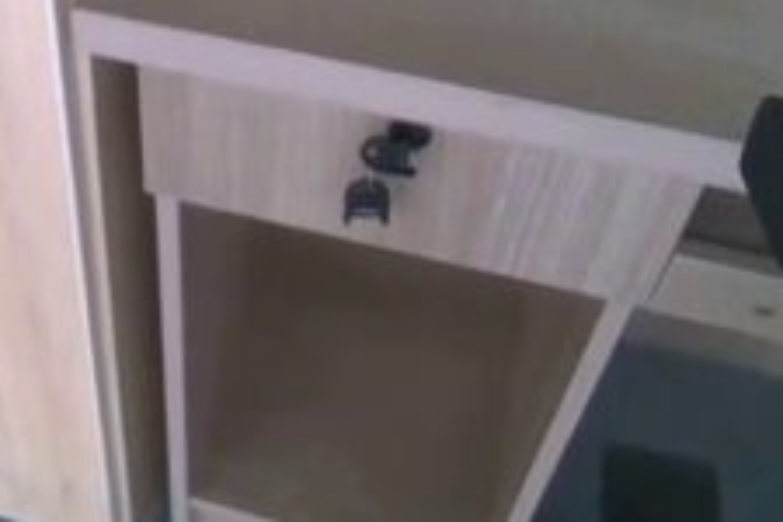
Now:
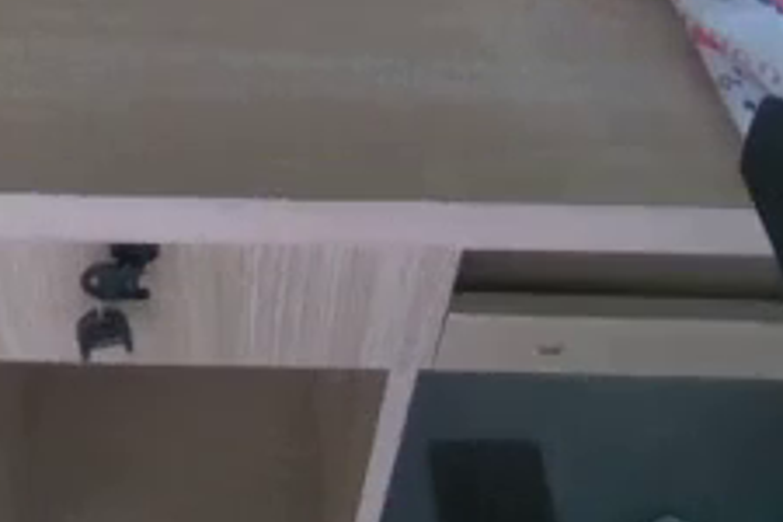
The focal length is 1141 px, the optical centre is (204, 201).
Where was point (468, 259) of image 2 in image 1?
[705, 199]
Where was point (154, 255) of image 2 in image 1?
[427, 140]
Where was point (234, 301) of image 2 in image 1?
[485, 199]
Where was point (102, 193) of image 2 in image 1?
[395, 70]
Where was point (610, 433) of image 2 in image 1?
out of view
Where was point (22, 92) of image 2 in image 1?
out of view
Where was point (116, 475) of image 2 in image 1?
[309, 394]
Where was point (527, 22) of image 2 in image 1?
out of view
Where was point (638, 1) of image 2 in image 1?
out of view
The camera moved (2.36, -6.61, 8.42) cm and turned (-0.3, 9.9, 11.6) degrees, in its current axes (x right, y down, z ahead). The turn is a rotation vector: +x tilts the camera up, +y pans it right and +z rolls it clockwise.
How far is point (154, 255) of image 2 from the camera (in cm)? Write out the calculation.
Same point in image 1: (427, 140)
Lens distortion: small
Without the rotation = (427, 140) rotated by (0.3, -9.9, -11.6) degrees = (211, 112)
Disparity in y = 112 − 255 = -143 px
Pixels from centre = 112 − 201 = -89 px
Depth = (focal length × move down − pixels from centre × move ahead) / disparity = (1141 × (-6.61) − (-89) × 8.42) / (-143) = (-7542.01 − (-749.38)) / (-143) = -6792.63 / (-143) = 47.5 cm
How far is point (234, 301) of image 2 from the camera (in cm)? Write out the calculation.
Same point in image 1: (485, 199)
Lens distortion: small
Without the rotation = (485, 199) rotated by (0.3, -9.9, -11.6) degrees = (277, 158)
Disparity in y = 158 − 301 = -143 px
Pixels from centre = 158 − 201 = -43 px
Depth = (focal length × move down − pixels from centre × move ahead) / disparity = (1141 × (-6.61) − (-43) × 8.42) / (-143) = (-7542.01 − (-362.06)) / (-143) = -7179.95 / (-143) = 50.2 cm
